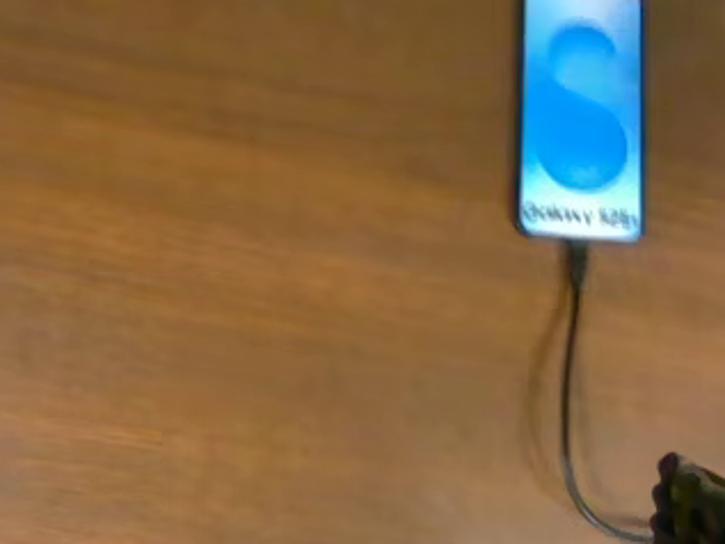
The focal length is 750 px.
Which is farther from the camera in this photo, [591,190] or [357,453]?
[591,190]

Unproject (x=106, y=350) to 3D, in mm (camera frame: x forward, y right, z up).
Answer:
(383, -135, -41)

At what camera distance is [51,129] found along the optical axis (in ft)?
1.274

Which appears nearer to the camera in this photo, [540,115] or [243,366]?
[243,366]

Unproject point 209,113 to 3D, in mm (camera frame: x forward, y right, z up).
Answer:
(406, -85, 88)

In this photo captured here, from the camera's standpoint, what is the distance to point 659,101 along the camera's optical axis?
460 mm

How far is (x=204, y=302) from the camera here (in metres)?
0.396

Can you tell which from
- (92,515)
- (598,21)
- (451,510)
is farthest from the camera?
(598,21)

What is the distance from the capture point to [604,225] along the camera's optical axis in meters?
0.436

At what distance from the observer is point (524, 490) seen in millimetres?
421

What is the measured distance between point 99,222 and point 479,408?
231 mm

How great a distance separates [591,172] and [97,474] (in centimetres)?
31.9

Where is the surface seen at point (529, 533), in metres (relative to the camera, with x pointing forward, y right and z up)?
(0.419, 0.091, -0.144)

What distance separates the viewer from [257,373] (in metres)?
0.398

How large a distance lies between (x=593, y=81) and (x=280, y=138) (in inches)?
7.43

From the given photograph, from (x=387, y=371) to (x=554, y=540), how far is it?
5.18 inches

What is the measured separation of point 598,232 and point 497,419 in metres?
0.121

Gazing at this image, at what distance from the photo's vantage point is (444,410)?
1.365 feet

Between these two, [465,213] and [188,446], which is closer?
[188,446]

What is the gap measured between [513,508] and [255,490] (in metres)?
0.142

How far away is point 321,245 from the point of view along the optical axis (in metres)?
0.411

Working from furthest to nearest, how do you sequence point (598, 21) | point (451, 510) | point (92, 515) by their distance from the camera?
point (598, 21), point (451, 510), point (92, 515)

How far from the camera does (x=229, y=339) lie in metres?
0.396
